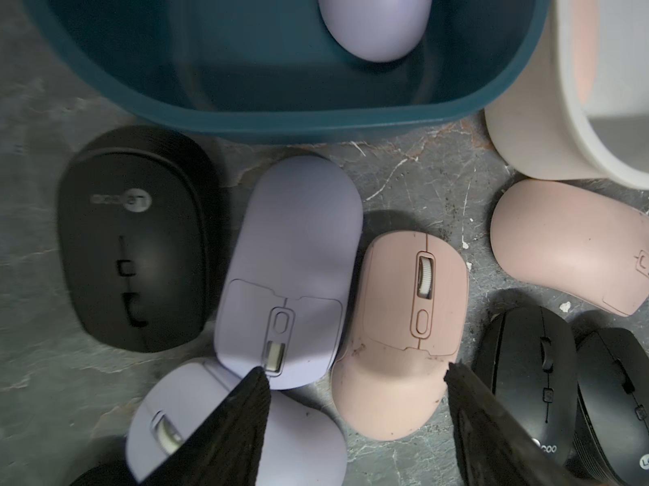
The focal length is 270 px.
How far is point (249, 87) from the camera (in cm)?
13.9
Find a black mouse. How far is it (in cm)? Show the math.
Location: (139, 184)
Opposite edges: (138, 126), (138, 351)
Apparent size = 351 - 126 = 225 px
Physical size ~ 9.6 cm
Distance from the camera = focal length * physical size / apparent size = 270 * 9.6 / 225 = 11.5 cm
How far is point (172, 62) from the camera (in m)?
0.13
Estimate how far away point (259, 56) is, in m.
0.14
